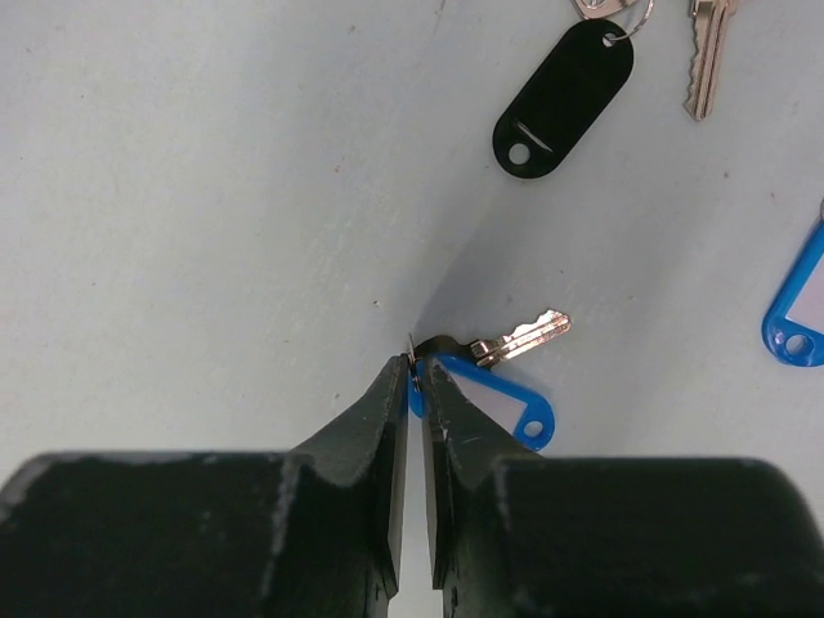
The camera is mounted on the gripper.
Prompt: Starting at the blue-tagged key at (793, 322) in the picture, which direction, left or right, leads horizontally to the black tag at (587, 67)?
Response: left

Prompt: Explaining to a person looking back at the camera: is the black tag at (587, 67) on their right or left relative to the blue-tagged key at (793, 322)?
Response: right

